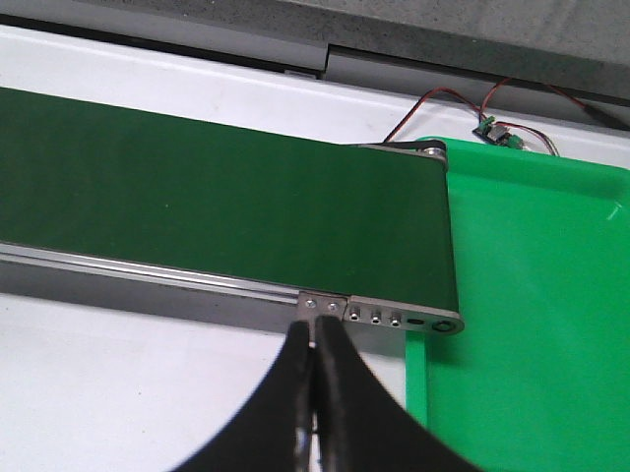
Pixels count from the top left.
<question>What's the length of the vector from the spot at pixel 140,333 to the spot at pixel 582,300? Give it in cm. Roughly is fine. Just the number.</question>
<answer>36</answer>
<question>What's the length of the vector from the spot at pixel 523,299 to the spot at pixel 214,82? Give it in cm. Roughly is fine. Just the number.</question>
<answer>39</answer>
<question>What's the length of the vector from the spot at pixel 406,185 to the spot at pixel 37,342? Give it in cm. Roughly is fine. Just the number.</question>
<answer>30</answer>
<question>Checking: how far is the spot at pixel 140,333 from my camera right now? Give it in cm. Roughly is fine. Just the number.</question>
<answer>36</answer>
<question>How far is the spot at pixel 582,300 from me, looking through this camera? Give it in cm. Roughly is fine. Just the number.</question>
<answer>42</answer>
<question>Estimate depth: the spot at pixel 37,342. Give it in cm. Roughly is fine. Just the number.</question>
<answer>34</answer>
